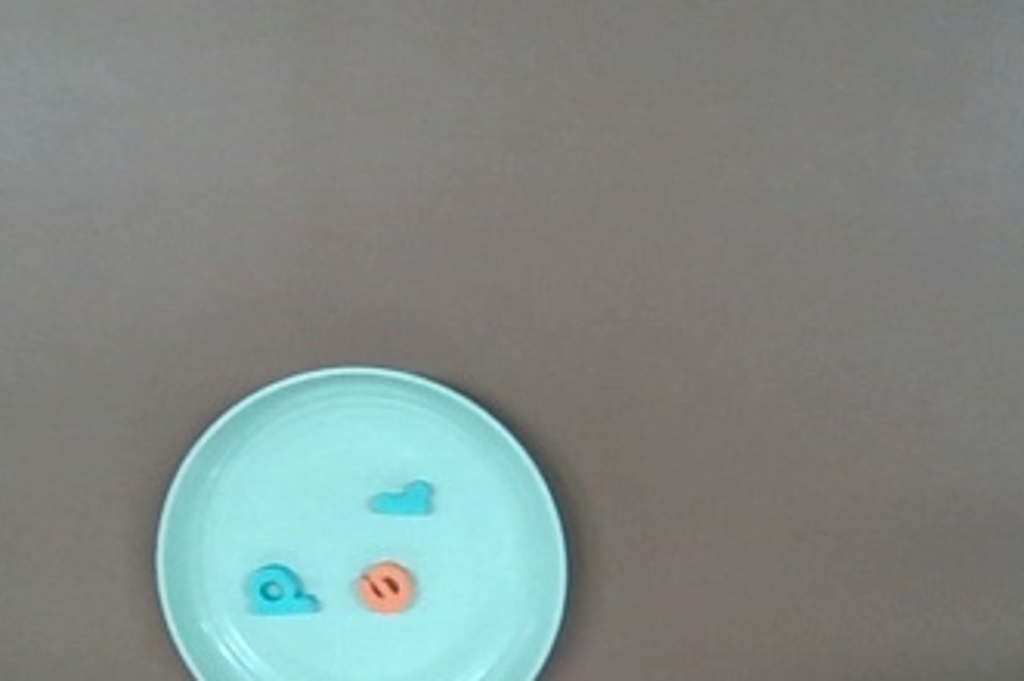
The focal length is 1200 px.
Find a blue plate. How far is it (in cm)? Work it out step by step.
Location: (360, 546)
Endpoints: (159, 566), (564, 566)
Size in pixels = 564 − 159 = 405 px
True size ≈ 19.8 cm
Distance = focal length × true size ÷ size in pixels = 1200 × 19.8 ÷ 405 = 58.7 cm
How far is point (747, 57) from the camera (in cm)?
54.1
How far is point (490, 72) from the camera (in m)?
0.552
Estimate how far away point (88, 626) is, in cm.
62.4
